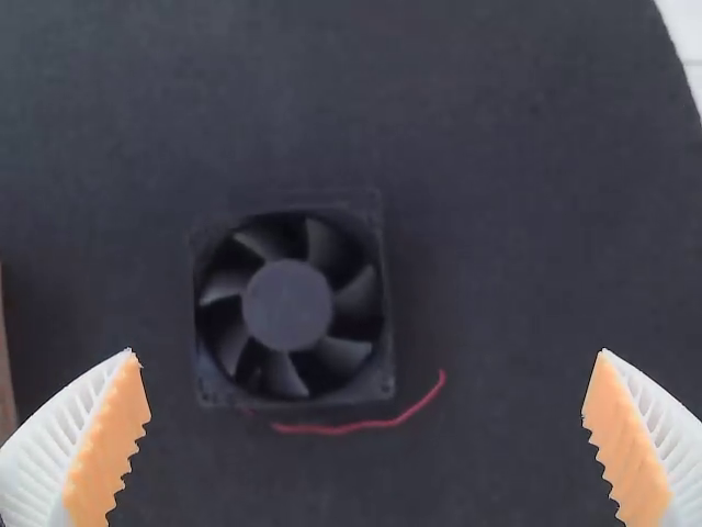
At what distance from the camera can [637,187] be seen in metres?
0.308

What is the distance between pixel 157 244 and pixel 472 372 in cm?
17.9

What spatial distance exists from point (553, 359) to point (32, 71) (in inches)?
14.70

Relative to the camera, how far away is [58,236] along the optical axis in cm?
31.4

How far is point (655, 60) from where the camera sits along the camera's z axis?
1.047 feet

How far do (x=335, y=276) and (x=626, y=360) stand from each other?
0.163 m

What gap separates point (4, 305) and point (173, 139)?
0.148m

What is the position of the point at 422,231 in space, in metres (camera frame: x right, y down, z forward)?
(0.032, -0.023, 0.308)

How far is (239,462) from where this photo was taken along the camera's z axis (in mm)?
295

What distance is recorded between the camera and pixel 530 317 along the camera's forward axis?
11.82 inches

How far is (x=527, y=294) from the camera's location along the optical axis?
302 mm

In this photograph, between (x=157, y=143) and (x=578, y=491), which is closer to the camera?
(x=578, y=491)

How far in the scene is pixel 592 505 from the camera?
0.286 m

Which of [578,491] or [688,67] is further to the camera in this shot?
[688,67]

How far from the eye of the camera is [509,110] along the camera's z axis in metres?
0.316

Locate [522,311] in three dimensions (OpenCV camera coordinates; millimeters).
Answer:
(84, 18, 301)

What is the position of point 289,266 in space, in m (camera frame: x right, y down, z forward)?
(-0.032, -0.005, 0.279)

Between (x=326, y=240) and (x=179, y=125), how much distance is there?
0.117 m

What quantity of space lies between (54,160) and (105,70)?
6.5 centimetres

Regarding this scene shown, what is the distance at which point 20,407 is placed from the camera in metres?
0.301
